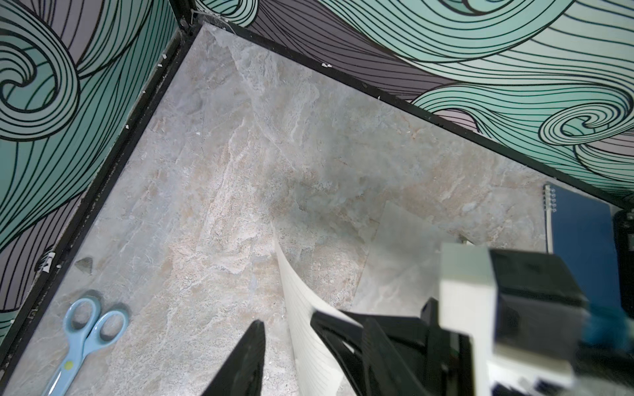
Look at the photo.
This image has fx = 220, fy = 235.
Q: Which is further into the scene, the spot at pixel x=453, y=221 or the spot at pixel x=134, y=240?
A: The spot at pixel x=453, y=221, by depth.
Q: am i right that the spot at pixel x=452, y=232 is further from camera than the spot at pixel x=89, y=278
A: yes
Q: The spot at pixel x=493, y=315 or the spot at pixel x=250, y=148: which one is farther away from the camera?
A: The spot at pixel x=250, y=148 is further away.
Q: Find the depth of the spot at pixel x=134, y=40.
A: It's about 0.313 m away.
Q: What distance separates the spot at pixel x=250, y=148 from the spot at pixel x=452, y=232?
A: 0.360 m
